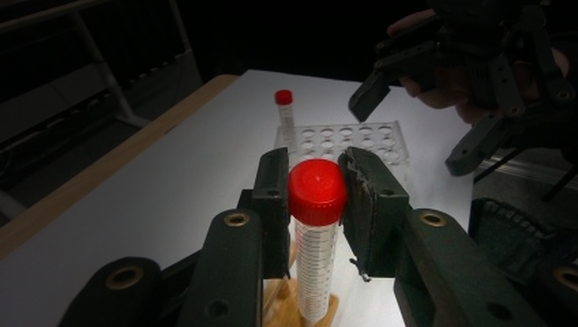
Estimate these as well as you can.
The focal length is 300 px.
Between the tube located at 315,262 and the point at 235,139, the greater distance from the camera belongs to the point at 235,139.
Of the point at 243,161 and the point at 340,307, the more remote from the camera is the point at 243,161.
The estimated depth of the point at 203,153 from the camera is 0.496 m.
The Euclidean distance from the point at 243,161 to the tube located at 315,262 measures 0.372 m.
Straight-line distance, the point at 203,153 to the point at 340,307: 0.326 m.
